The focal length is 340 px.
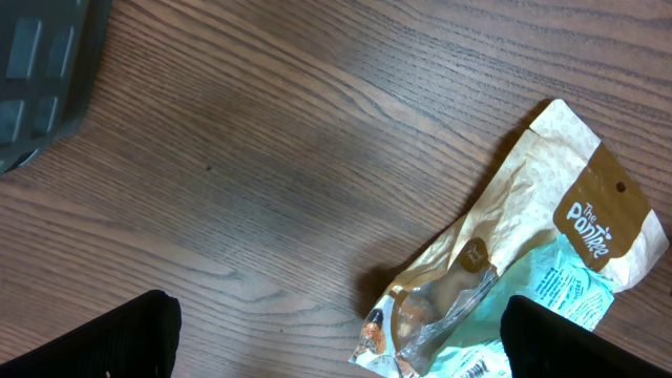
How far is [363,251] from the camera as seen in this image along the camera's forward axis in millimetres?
252

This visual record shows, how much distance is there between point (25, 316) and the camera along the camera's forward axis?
26.8 centimetres

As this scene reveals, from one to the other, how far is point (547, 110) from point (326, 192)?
156 mm

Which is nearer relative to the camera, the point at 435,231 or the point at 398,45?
the point at 398,45

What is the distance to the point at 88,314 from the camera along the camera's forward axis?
26.7 cm

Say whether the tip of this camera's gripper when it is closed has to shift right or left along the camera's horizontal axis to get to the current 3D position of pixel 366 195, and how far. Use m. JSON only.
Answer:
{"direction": "right", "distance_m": 0.022}

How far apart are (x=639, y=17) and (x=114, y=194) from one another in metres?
0.362

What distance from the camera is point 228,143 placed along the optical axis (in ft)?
0.751

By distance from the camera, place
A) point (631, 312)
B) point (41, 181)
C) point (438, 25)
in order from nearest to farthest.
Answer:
point (438, 25) < point (41, 181) < point (631, 312)

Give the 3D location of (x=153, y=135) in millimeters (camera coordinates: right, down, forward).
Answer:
(-122, -36, 227)

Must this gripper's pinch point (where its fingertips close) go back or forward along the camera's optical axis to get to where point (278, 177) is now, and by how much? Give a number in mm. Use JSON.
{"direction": "forward", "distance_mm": 141}

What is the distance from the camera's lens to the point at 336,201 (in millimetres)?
241

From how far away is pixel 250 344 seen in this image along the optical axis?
27.6 cm

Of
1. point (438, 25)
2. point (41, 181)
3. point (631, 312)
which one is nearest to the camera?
point (438, 25)

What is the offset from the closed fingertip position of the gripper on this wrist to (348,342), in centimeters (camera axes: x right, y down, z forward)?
(1.0, 9.1, 18.0)

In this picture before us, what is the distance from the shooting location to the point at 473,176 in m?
0.237

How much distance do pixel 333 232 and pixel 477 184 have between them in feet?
0.351

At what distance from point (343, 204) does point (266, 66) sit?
4.11 inches

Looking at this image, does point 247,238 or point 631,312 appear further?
point 631,312

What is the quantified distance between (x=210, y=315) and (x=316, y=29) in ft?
0.735

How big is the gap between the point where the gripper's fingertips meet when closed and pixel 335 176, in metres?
0.147

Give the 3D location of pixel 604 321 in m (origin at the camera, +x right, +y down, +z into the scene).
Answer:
(0.217, 0.107, 0.273)

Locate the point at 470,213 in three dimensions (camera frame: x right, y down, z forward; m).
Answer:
(0.093, 0.017, 0.237)

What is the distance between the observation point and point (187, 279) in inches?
10.18

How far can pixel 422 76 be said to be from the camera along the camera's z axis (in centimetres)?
21.8

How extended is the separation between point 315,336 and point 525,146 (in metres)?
0.210

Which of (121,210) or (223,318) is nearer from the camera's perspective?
(121,210)
